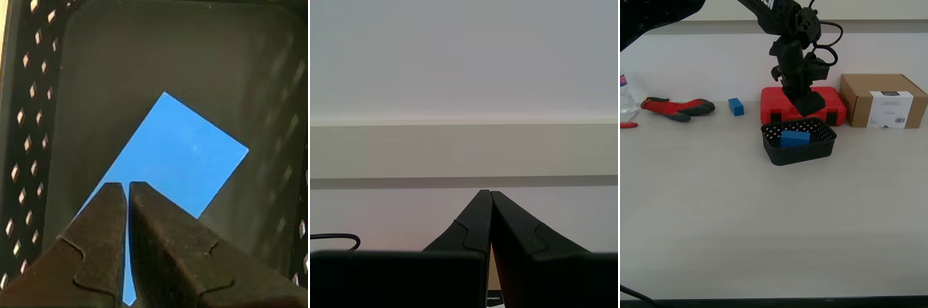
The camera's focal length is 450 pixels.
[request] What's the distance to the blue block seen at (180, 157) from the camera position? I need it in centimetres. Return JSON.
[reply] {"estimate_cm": 17.5}
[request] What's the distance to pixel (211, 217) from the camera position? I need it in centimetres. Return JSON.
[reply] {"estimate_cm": 23.0}
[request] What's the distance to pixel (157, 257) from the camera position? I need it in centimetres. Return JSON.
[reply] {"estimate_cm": 7.7}
